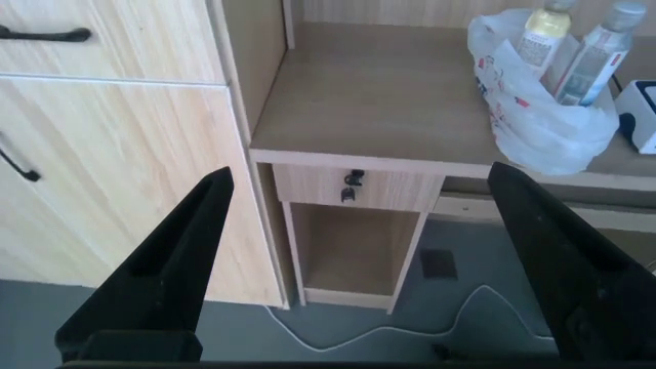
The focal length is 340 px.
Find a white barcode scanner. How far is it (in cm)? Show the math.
Position in the image: (633, 101)
Edge pixels: (635, 80), (635, 147)
Apparent span = 147 - 80 = 67 px
Physical span ≈ 10.8 cm
Distance from the camera = focal length * physical span / apparent span = 340 * 10.8 / 67 = 54.8 cm
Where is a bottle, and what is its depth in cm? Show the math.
Position in the image: (605, 47)
Edge pixels: (582, 42), (619, 65)
Apparent span = sqrt((619 - 582)^2 + (65 - 42)^2) = 44 px
Physical span ≈ 5.6 cm
Distance from the camera = focal length * physical span / apparent span = 340 * 5.6 / 44 = 43.3 cm
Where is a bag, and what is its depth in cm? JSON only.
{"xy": [551, 136], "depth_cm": 44.9}
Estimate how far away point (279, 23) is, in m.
0.656
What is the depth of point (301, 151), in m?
0.526
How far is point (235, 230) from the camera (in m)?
0.737
